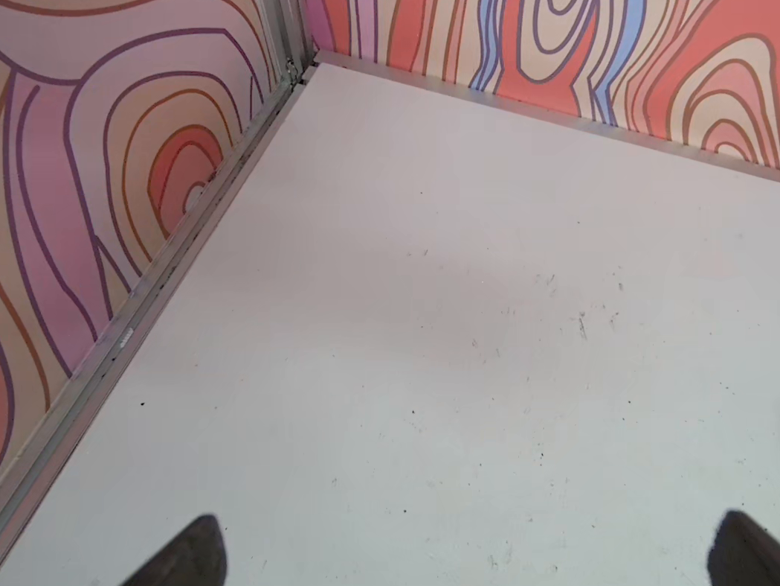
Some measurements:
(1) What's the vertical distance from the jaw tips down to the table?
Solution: 241 millimetres
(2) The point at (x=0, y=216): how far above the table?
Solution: 84 millimetres
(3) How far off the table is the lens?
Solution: 347 millimetres
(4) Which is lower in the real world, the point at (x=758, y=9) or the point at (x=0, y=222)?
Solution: the point at (x=0, y=222)
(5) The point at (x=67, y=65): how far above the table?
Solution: 123 millimetres
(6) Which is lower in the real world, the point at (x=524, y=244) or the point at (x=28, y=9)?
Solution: the point at (x=524, y=244)
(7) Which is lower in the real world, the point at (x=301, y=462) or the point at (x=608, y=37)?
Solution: the point at (x=301, y=462)
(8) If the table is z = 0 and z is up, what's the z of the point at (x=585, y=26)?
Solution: 76 millimetres
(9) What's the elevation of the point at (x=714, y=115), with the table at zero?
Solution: 21 millimetres
